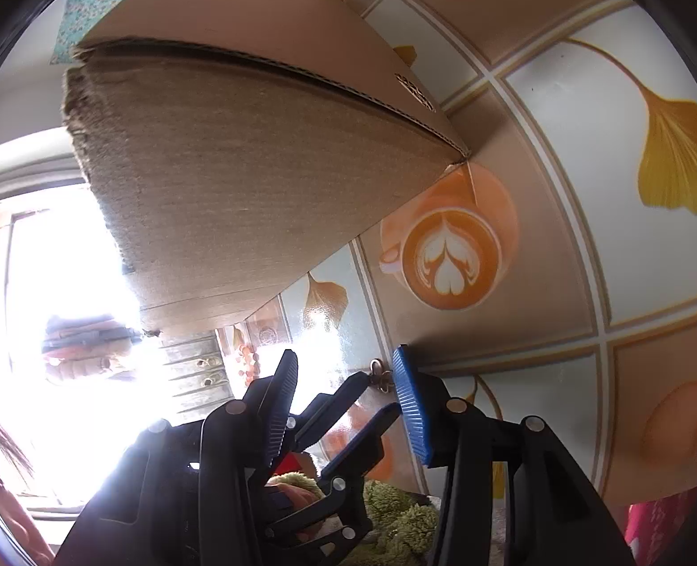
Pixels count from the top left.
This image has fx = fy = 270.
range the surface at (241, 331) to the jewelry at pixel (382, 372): 219 millimetres
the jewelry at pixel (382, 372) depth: 138 millimetres
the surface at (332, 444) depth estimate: 185 millimetres
